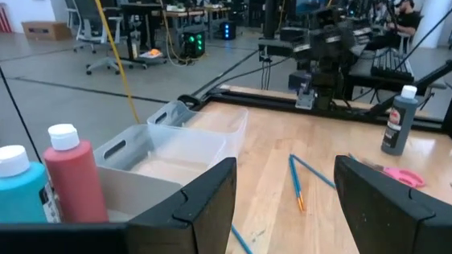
- If y grows downward from the top of the photo, does the pink-red bottle at (68, 157) have a smaller y than the blue bottle at (27, 201)?
- yes
- Would the blue bottle at (27, 201) be in the half of this photo touching the neighbouring image if the neighbour went on the left?
- yes
- Suppose you stand behind the camera facing the same way. Which shoulder, right or left, is the white cap at (65, 141) closer to?
- left
